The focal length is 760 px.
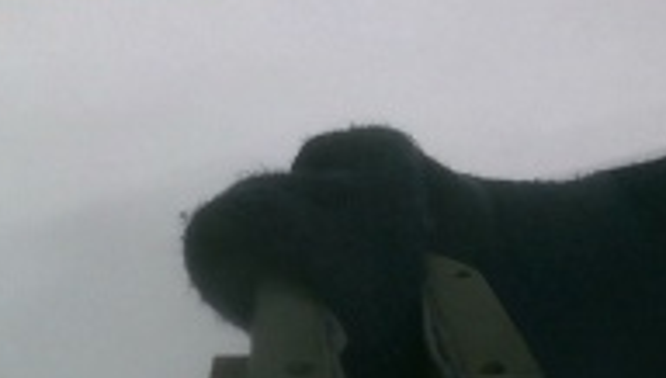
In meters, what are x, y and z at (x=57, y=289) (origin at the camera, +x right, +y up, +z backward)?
(-0.066, -0.024, -0.175)

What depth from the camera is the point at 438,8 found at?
29.1 centimetres

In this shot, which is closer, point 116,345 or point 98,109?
point 116,345

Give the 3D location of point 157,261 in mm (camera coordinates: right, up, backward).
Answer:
(-44, -19, -187)

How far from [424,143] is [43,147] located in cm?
11.4

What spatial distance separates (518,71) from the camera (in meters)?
0.279

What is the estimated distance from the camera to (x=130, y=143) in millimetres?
209

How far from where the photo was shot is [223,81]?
0.770 feet

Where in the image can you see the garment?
[355, 209]

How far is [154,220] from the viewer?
0.195 metres

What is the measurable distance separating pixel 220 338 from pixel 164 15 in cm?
11.7

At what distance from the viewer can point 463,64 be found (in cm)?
27.4

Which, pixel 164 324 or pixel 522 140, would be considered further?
pixel 522 140

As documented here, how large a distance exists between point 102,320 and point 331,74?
11.6 centimetres

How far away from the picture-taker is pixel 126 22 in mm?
240

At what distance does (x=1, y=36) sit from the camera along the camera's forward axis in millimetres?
222

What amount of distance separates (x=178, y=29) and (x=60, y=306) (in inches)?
4.23
